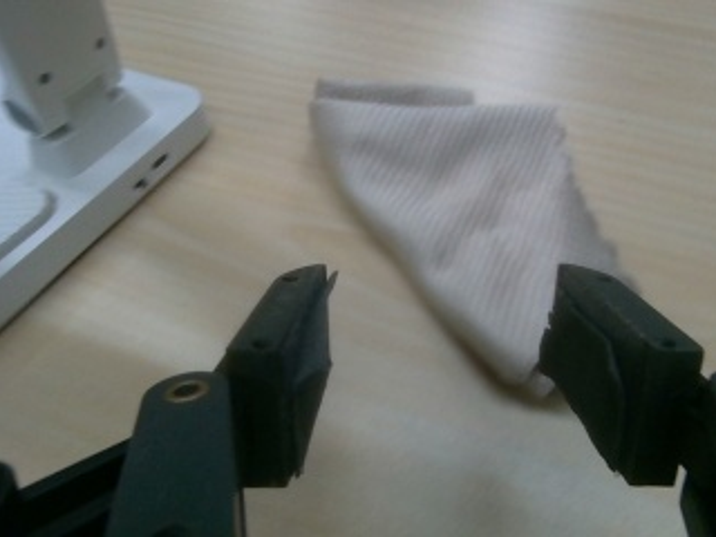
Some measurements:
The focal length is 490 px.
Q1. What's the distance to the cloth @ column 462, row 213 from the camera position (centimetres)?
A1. Approx. 17.9 cm

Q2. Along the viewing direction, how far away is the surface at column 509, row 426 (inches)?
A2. Approx. 5.7 in

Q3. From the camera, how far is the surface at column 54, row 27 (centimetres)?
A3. Approx. 15.7 cm

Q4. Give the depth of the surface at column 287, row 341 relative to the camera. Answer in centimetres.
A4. Approx. 7.4 cm

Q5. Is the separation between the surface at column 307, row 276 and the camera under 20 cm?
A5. Yes

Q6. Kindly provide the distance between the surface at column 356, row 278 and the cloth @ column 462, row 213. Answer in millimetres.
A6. Approx. 46 mm

